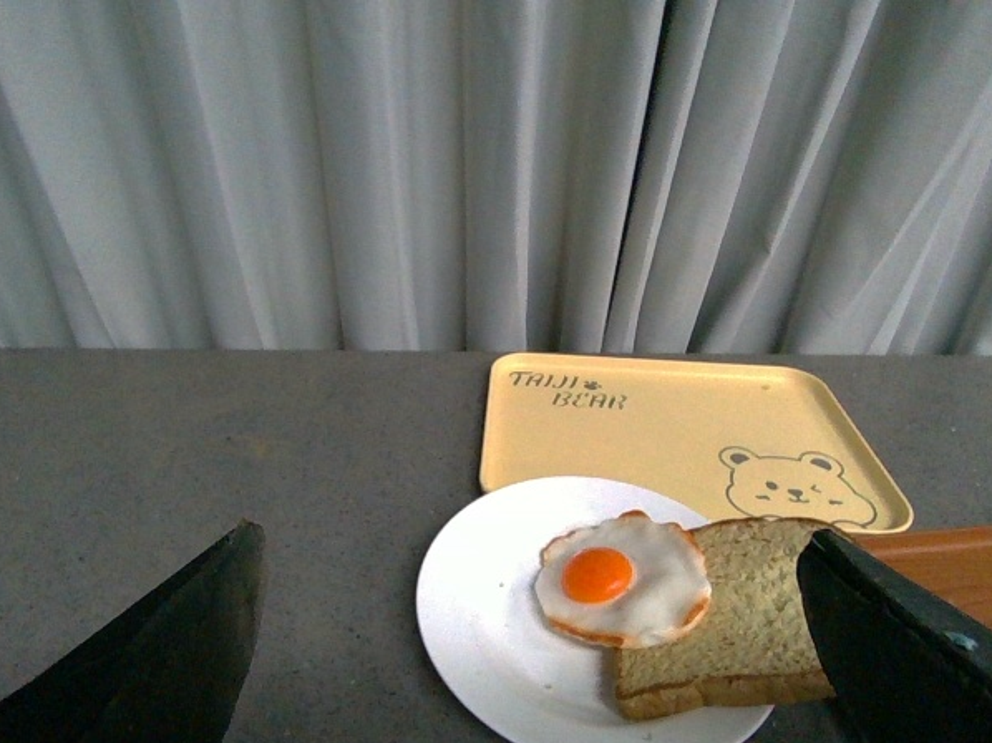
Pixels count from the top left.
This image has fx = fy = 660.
1. Up or down, going by the wrist camera, to point the end effector at the plate located at x=533, y=684?
down
2. What move do the gripper fingers need, in their own frame, to reach the fried egg?
7.7 cm to the right, 19.9 cm down, 19.4 cm forward
3. What lateral correction lines the TCP up with the plate located at x=533, y=684?
2.6 cm to the right
